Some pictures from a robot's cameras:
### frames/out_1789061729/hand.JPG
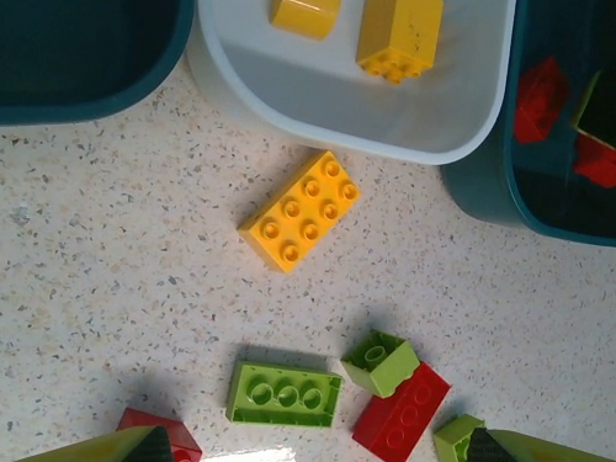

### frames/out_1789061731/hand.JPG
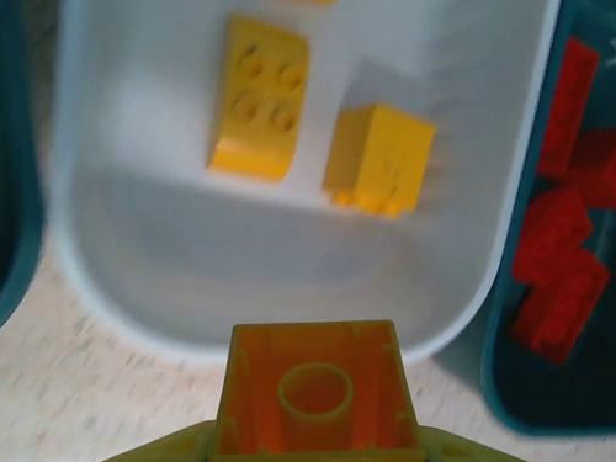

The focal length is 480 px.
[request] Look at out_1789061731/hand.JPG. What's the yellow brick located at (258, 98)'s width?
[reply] Just about 0.033 m.
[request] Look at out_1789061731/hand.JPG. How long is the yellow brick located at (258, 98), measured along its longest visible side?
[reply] Looks like 0.059 m.
